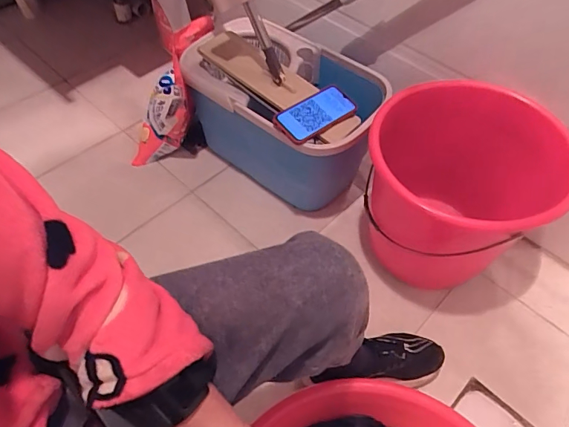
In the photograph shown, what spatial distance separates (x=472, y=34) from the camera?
2.770 ft

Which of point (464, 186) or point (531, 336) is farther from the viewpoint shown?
point (464, 186)

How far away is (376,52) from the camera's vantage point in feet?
3.37

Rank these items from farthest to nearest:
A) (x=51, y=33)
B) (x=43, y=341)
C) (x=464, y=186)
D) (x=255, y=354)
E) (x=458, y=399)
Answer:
(x=51, y=33), (x=464, y=186), (x=458, y=399), (x=255, y=354), (x=43, y=341)

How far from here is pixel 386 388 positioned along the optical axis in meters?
0.66

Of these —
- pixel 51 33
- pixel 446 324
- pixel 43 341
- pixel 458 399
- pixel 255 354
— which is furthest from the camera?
pixel 51 33

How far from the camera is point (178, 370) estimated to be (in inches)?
13.46

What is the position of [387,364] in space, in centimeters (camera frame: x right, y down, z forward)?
(18.0, 26.3, 73.3)

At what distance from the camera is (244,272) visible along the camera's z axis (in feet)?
1.29

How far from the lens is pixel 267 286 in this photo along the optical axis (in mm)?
382

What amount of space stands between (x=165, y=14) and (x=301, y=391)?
113.4 cm

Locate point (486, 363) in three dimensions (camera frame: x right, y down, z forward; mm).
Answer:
(409, 303, 843)

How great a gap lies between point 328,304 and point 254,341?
7.5 cm

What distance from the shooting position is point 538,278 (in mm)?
937

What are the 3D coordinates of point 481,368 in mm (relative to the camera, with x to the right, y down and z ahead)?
(396, 312, 837)

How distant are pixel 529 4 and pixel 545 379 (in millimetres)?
707

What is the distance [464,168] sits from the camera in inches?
39.15

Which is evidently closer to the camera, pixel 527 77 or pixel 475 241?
pixel 475 241

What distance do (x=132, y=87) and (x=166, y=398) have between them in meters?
1.21

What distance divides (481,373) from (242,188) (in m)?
0.70

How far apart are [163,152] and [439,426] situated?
902 mm

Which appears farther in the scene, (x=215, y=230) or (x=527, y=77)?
(x=215, y=230)

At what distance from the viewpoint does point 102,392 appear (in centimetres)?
33.2
